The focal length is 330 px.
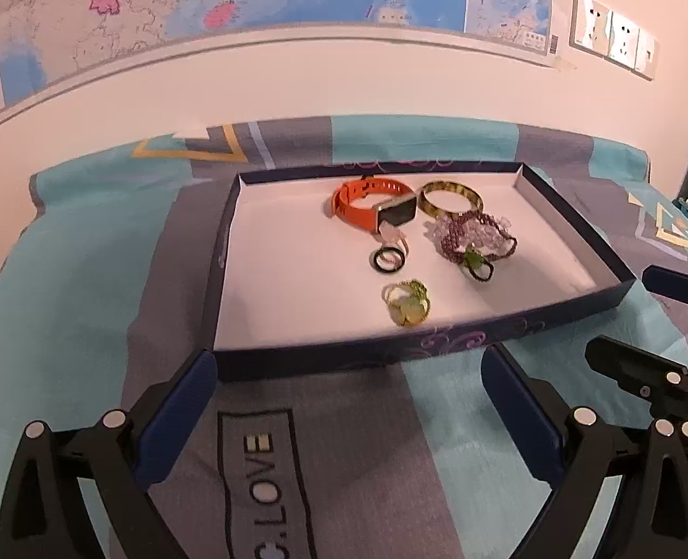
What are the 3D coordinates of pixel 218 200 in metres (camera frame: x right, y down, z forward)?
(-0.120, -0.073, 0.292)

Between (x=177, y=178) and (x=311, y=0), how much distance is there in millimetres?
256

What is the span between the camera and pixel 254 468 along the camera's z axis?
13.6cm

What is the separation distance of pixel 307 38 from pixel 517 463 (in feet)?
1.322

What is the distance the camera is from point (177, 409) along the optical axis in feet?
0.259

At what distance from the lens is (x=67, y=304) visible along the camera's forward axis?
19.6 centimetres

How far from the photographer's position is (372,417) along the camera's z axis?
0.518 feet

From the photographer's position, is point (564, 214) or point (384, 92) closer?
point (564, 214)

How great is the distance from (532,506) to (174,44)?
482 millimetres

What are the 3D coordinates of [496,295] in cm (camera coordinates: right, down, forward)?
(10.6, 1.2, 21.4)

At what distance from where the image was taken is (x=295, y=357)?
0.514 ft

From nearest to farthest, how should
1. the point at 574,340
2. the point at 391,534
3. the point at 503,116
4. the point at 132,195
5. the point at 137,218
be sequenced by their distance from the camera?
1. the point at 391,534
2. the point at 574,340
3. the point at 137,218
4. the point at 132,195
5. the point at 503,116

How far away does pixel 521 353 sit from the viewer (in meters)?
0.180

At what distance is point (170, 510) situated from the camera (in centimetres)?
11.3

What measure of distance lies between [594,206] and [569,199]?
40 mm

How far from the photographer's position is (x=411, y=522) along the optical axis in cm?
11.8

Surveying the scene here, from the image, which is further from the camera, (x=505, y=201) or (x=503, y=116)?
(x=503, y=116)

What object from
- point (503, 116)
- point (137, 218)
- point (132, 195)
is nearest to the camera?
point (137, 218)

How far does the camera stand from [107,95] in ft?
0.895

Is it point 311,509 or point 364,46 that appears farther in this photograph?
point 364,46

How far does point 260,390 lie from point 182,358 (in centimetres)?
5.3

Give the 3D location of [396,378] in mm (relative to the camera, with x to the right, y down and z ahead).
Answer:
(29, 54, 173)

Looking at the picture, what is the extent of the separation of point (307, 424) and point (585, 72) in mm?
560
